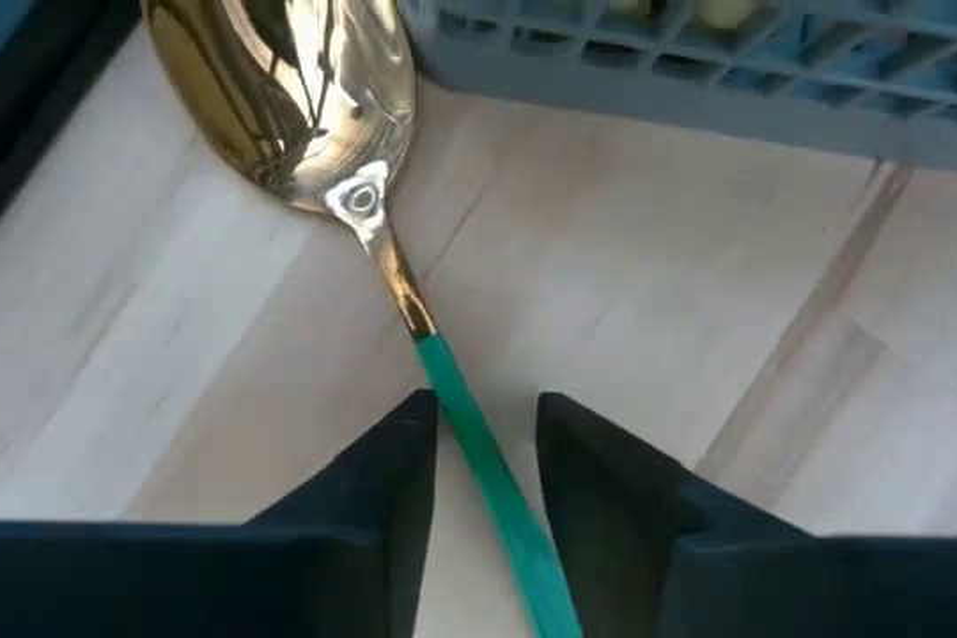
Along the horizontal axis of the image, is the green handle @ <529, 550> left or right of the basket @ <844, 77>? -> Left
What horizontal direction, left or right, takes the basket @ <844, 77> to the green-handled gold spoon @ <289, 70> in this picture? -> Left
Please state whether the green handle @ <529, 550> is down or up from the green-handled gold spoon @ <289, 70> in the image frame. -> Down
